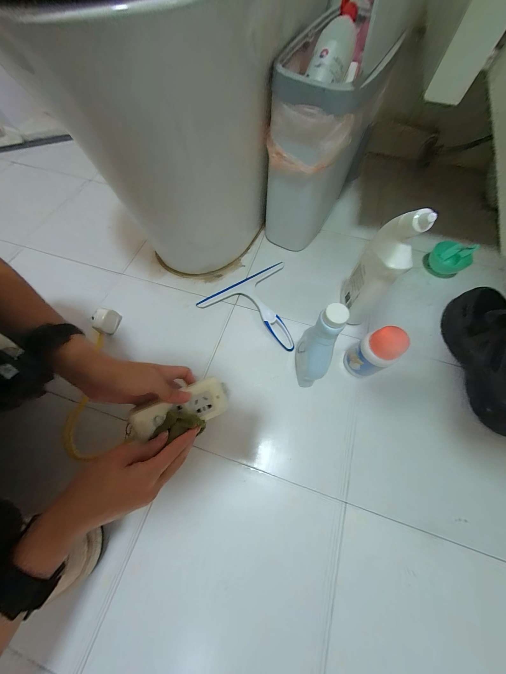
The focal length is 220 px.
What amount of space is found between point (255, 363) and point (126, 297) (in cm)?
35.8

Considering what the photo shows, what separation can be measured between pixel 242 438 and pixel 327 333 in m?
0.246

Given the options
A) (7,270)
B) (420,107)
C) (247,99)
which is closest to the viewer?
(7,270)

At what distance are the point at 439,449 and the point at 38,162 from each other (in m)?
1.446

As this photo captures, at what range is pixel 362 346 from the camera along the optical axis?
0.383 meters

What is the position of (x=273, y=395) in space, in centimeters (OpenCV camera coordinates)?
(4.0, 11.4, 43.3)

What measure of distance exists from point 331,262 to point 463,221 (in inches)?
23.75

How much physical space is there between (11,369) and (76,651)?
0.400 metres

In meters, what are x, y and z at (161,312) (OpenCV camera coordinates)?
(-0.216, -0.057, 0.523)

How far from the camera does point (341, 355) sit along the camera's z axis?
0.468m

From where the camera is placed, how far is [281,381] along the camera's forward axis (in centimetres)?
44.3

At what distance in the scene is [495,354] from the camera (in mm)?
398

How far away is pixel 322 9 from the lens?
395 mm

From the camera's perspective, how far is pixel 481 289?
48.1 cm

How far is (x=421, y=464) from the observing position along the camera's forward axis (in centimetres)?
41.7

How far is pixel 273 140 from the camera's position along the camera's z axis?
402 mm

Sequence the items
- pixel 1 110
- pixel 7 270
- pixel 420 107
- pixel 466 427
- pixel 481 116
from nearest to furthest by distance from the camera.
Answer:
pixel 7 270, pixel 466 427, pixel 481 116, pixel 420 107, pixel 1 110

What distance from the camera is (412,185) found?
0.792 meters

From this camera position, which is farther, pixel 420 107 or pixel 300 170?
pixel 420 107

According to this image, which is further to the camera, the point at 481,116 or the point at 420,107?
the point at 420,107

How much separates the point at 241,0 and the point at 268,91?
16.3cm

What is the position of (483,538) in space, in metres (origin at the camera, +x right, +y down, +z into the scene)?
(0.356, 0.311, 0.343)

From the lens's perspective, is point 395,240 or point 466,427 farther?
point 466,427
